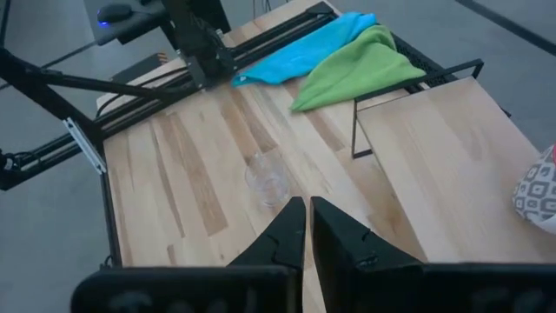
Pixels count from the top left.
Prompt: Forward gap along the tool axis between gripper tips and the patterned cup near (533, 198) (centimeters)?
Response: roughly 17.1 centimeters

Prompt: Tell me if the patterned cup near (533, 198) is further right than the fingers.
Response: yep

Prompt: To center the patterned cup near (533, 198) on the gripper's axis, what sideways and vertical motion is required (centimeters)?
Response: right 26.3 centimeters; down 9.0 centimeters

